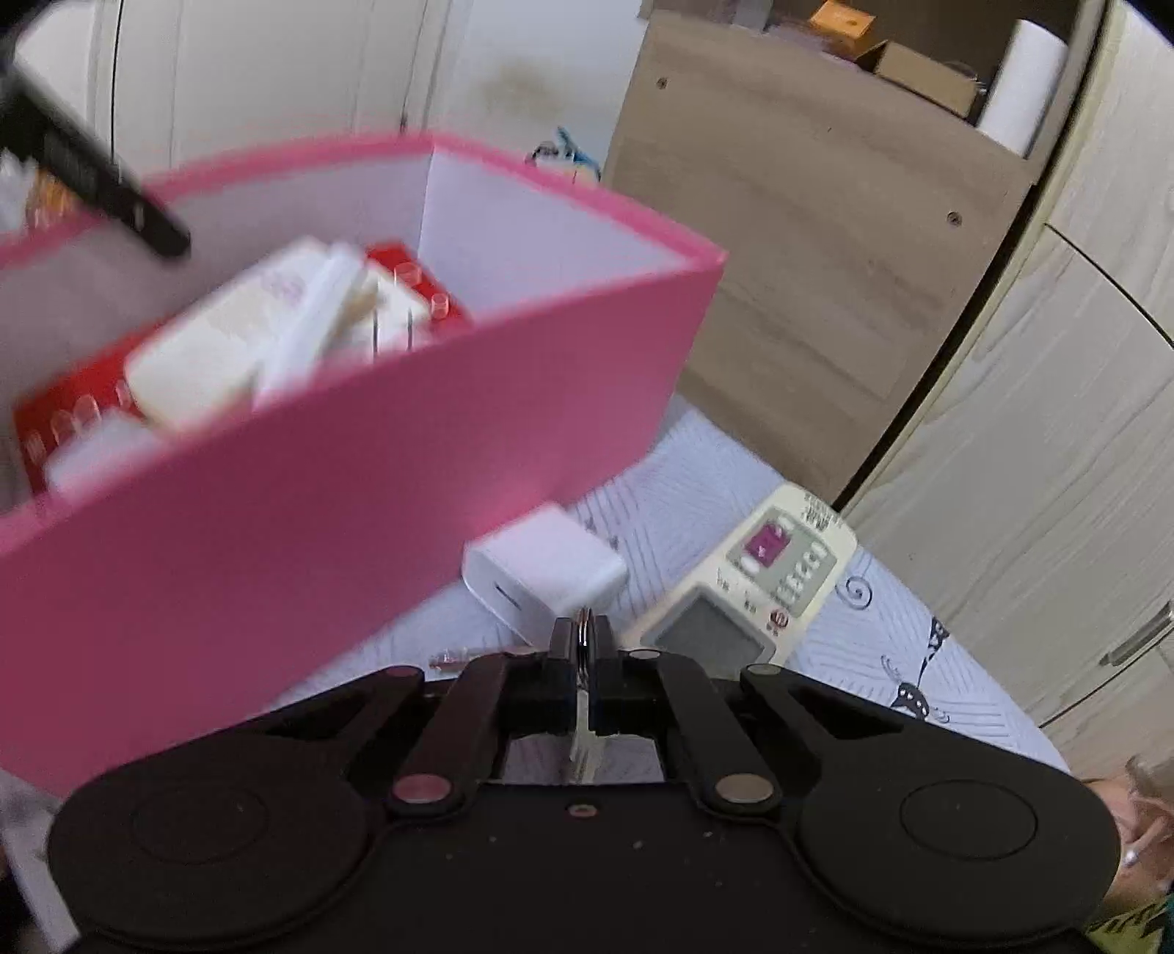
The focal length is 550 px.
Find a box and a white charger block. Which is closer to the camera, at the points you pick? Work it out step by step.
Box: pixel (165, 601), depth ~ 9.0 cm
White charger block: pixel (536, 571), depth ~ 18.6 cm
Compare the depths: 9.0 < 18.6
Answer: box
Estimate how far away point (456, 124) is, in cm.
117.7
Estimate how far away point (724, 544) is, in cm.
22.5
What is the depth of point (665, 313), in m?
0.183
